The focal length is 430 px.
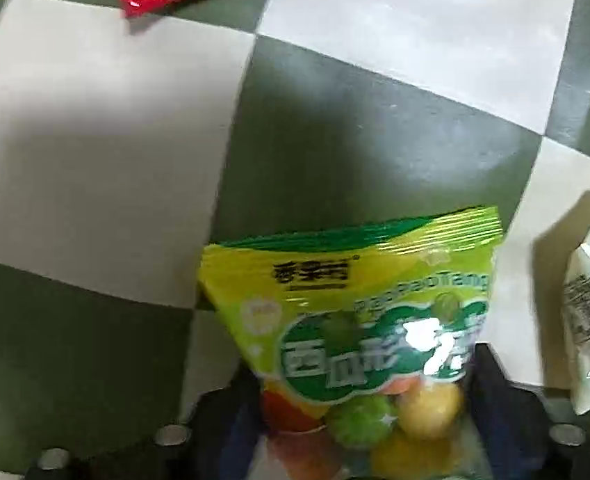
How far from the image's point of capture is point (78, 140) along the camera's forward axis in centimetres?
10.6

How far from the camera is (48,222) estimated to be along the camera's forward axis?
11.0 cm

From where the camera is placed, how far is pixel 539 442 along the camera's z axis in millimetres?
69

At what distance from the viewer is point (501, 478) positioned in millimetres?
75

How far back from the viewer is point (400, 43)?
0.101m

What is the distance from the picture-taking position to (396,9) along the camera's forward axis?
0.322ft

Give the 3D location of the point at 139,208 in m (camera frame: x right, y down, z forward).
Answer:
(-0.042, -0.008, 0.110)

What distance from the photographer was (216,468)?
2.95 inches

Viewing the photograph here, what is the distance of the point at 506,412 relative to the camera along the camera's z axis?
81 mm

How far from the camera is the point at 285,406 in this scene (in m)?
0.102
